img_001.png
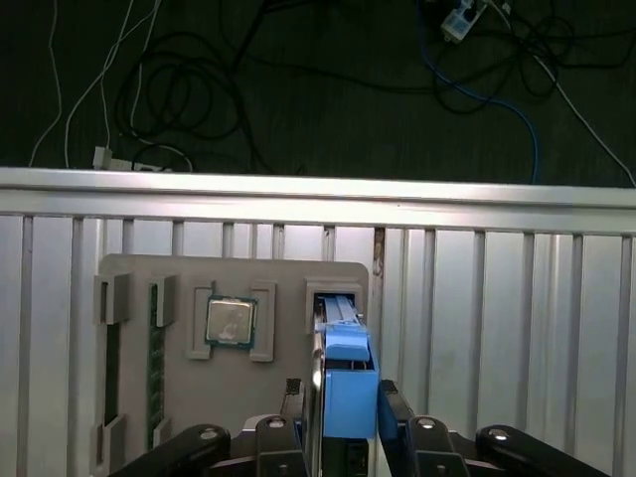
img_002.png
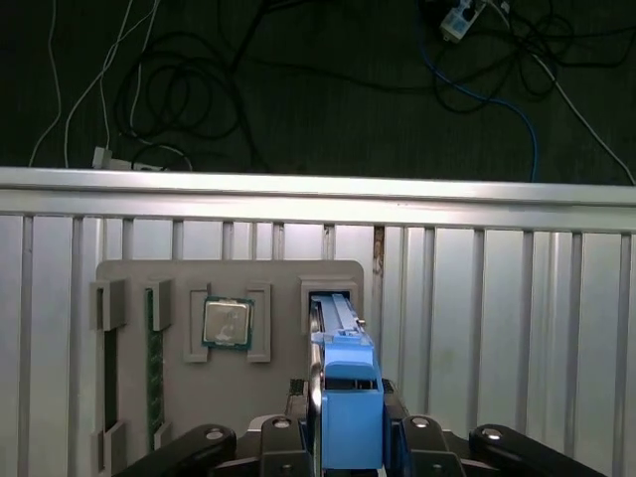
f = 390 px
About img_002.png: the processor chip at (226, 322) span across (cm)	4
